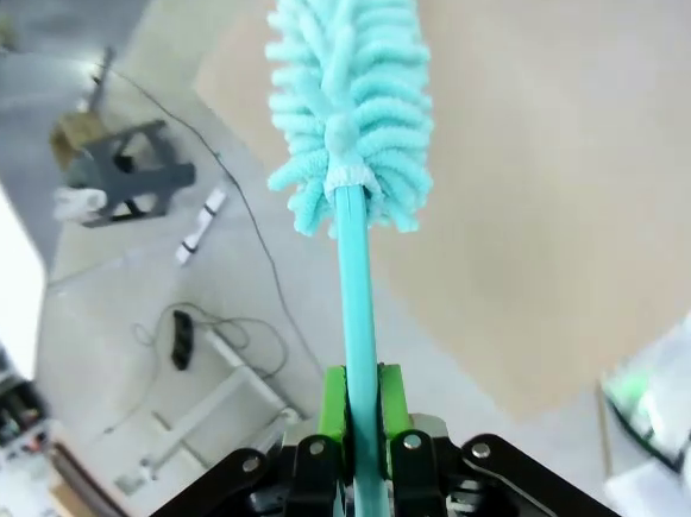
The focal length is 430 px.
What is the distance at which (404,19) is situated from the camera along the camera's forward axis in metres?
0.143

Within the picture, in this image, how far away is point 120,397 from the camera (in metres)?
2.471

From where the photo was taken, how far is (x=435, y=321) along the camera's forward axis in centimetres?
47.6

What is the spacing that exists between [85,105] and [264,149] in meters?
1.933

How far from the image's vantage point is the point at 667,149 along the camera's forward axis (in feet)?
1.051

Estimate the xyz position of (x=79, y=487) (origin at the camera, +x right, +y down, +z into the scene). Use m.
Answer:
(-0.935, 0.804, 1.160)

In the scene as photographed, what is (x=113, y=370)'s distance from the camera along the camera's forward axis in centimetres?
239.7

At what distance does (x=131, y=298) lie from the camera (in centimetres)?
207.2

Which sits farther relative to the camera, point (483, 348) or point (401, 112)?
point (483, 348)

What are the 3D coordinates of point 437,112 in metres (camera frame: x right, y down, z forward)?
(0.090, -0.144, 0.403)

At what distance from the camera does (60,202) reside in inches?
50.48

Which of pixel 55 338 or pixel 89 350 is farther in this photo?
pixel 55 338

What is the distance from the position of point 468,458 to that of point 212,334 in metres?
1.916

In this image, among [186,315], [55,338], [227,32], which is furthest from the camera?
[55,338]

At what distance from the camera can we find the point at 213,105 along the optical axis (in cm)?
49.3

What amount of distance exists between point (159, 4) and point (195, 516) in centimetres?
193.9

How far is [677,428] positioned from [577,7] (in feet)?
1.580

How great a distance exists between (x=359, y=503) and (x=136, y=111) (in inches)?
78.62

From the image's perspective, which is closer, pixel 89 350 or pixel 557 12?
pixel 557 12

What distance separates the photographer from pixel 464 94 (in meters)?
0.387

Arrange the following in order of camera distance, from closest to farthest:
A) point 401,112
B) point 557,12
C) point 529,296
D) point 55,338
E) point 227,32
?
point 401,112 → point 557,12 → point 529,296 → point 227,32 → point 55,338

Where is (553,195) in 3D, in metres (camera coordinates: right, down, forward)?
(0.201, -0.062, 0.383)

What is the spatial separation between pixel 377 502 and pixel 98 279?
2.467 meters
